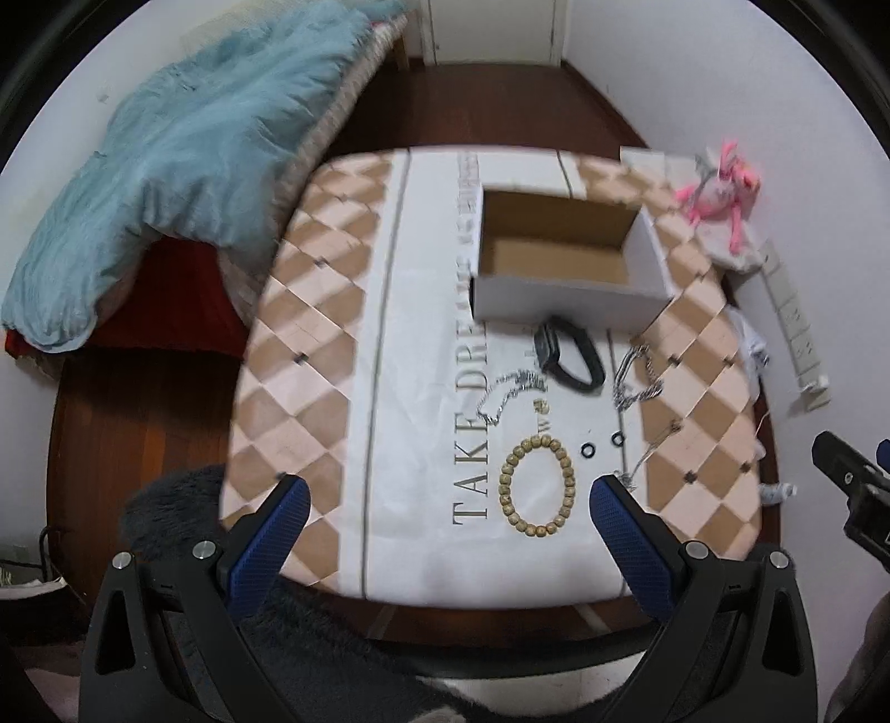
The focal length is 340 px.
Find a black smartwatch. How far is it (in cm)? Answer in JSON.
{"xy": [545, 337], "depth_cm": 29.6}
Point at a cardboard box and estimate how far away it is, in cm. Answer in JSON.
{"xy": [588, 262], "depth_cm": 34.3}
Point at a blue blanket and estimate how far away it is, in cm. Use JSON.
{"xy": [193, 157], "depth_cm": 30.8}
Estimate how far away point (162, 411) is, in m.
0.810
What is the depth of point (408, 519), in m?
0.267
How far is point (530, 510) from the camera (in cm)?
26.3
